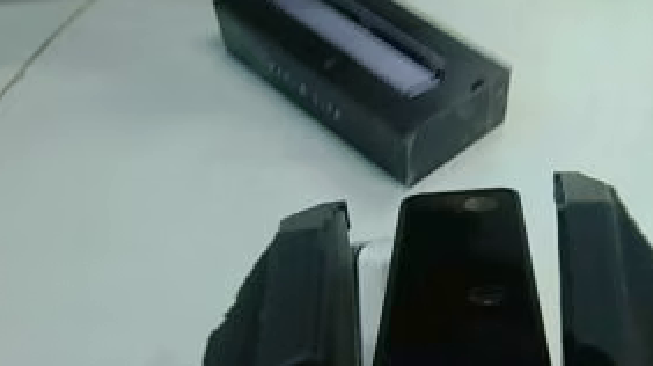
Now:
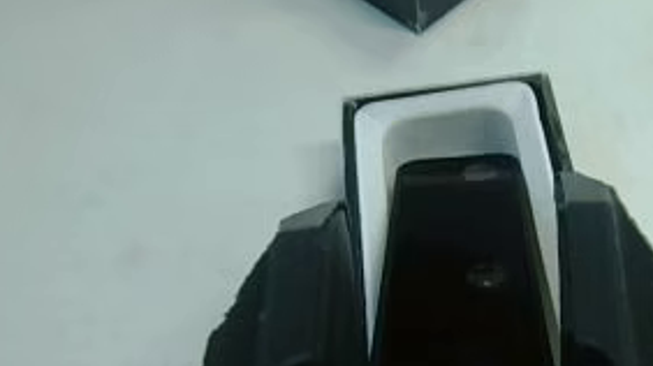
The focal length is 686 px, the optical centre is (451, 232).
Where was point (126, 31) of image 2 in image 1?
[163, 171]
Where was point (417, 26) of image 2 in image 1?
[407, 182]
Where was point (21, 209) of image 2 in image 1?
[66, 319]
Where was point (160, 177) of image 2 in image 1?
[186, 297]
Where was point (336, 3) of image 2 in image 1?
[340, 159]
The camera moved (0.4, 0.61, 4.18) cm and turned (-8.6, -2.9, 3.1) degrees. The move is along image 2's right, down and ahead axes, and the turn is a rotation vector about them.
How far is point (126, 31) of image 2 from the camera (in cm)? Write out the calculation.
In image 1: (163, 171)
Lens distortion: small
Without the rotation = (163, 171) rotated by (8.6, 2.9, -3.1) degrees = (191, 82)
Disparity in x = 191 - 126 = 65 px
Pixels from centre = 191 - 451 = -260 px
Depth = (focal length × move right - pixels from centre × move ahead) / disparity = (686 × 0.4 - (-260) × 4.18) / 65 = (274.4 - (-1086.8)) / 65 = 1361.2 / 65 = 20.9 cm
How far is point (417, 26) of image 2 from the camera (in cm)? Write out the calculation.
In image 1: (407, 182)
Lens distortion: small
Without the rotation = (407, 182) rotated by (8.6, 2.9, -3.1) degrees = (436, 78)
Disparity in y = 78 - 26 = 52 px
Pixels from centre = 78 - 232 = -154 px
Depth = (focal length × move down - pixels from centre × move ahead) / disparity = (686 × 0.61 - (-154) × 4.18) / 52 = (418.46 - (-643.72)) / 52 = 1062.18 / 52 = 20.4 cm
